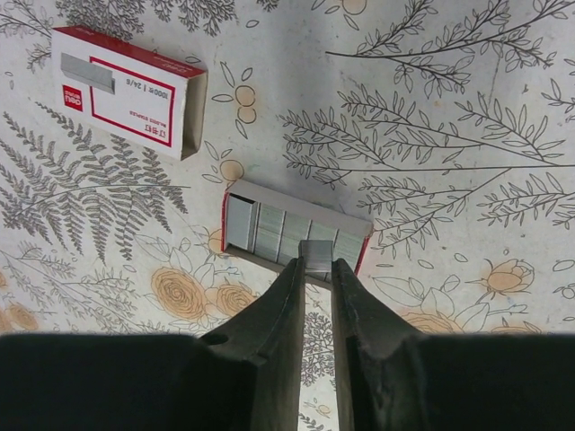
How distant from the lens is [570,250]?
5.67 inches

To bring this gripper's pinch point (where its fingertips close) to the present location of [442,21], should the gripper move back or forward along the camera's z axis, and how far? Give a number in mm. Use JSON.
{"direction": "back", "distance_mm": 20}

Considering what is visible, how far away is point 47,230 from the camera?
0.266 m

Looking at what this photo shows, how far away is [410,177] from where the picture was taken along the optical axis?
15.7cm

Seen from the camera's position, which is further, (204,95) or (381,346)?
(204,95)

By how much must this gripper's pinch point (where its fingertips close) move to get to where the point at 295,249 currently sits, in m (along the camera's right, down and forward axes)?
(-0.008, -0.004, 0.037)

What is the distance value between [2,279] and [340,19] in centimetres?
32.1

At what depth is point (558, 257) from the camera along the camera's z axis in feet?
0.482

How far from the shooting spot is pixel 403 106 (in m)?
0.146

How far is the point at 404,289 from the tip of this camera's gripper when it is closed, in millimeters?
57

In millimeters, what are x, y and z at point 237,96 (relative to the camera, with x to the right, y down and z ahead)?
(-21, -51, 171)

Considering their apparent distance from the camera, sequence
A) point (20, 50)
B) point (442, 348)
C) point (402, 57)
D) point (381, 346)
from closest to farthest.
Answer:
point (442, 348) → point (381, 346) → point (402, 57) → point (20, 50)

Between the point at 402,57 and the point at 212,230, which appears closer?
the point at 402,57

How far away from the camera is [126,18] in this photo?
6.89 inches

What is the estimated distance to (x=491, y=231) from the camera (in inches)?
6.03

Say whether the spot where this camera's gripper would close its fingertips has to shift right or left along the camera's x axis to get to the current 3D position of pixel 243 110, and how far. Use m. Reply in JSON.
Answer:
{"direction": "left", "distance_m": 0.031}

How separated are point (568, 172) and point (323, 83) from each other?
0.319 feet

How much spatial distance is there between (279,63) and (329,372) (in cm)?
17.1

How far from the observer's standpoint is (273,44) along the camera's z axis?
0.508ft

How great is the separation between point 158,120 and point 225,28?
4.8cm

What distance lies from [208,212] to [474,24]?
0.478ft

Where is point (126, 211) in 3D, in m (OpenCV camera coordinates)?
(-0.091, -0.002, 0.230)

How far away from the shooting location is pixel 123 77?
17.0 cm

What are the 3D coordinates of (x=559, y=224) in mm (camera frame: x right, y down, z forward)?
(106, 4, 141)

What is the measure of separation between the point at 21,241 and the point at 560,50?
0.326 metres

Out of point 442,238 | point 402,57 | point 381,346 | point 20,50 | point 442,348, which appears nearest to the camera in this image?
point 442,348

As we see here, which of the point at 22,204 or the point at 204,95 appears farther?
the point at 22,204
